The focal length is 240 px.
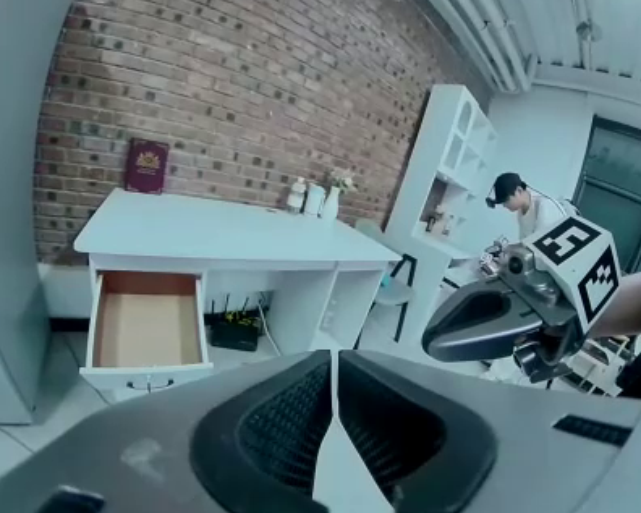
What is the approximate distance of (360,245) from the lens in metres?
1.17

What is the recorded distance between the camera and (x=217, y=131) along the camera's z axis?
97.7 cm

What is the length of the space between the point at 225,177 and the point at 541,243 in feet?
3.89

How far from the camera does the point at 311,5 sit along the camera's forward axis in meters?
0.87

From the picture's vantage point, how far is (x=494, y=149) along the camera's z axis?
197.4 centimetres

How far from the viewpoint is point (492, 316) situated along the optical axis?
0.648ft

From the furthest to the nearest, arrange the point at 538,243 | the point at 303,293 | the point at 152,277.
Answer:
the point at 303,293 → the point at 152,277 → the point at 538,243

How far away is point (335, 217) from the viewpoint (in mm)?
1444

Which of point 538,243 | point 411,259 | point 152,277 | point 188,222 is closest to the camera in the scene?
point 538,243

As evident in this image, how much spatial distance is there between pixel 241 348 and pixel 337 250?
2.491 feet

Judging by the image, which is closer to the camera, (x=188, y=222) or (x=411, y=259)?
(x=188, y=222)

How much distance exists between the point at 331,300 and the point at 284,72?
4.042ft

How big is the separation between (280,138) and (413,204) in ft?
3.37

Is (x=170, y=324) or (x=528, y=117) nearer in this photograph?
(x=170, y=324)

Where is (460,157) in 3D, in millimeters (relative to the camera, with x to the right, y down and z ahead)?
(1040, -720, 1571)

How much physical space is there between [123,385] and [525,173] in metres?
2.99

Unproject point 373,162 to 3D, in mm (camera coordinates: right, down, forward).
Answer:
(356, -634, 1559)

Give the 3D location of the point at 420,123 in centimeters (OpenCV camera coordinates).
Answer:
(76.8, -101.6, 164.2)

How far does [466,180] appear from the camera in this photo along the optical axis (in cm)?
183.9

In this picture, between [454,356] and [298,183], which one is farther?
[298,183]

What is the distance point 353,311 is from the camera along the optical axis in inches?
51.12

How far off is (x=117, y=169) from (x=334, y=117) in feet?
3.65

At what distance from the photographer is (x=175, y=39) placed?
68.7 centimetres
